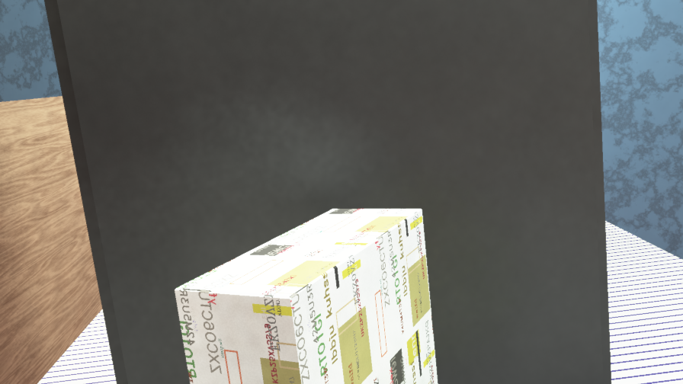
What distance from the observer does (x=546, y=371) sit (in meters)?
0.527

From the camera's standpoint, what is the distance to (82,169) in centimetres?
45.4

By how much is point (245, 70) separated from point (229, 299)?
209mm

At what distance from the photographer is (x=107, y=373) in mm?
677

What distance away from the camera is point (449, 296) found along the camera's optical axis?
50.4cm

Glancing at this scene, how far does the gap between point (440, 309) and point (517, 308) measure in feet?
0.203

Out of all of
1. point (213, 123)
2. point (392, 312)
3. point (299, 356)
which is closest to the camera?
point (299, 356)

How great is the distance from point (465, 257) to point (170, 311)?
223mm

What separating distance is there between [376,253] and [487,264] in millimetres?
177

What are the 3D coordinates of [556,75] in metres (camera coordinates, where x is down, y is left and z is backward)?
(-0.086, -0.159, -0.486)

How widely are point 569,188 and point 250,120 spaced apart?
24.8 centimetres

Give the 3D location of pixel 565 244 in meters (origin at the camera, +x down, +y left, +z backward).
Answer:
(0.041, -0.175, -0.510)

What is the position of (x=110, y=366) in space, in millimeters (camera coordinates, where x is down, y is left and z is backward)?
(185, 245, -693)

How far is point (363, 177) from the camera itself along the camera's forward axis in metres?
0.479

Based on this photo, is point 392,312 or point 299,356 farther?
point 392,312

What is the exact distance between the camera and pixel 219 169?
0.463 metres

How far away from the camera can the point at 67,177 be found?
162.1 cm

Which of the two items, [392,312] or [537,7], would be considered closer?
[392,312]

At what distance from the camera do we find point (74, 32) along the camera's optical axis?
1.427 ft

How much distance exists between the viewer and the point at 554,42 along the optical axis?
48.2cm

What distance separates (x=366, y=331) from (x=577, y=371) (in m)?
0.269

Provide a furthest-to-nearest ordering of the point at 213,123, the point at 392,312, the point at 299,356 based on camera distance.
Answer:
the point at 213,123 > the point at 392,312 > the point at 299,356

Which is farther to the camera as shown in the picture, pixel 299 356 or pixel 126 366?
pixel 126 366
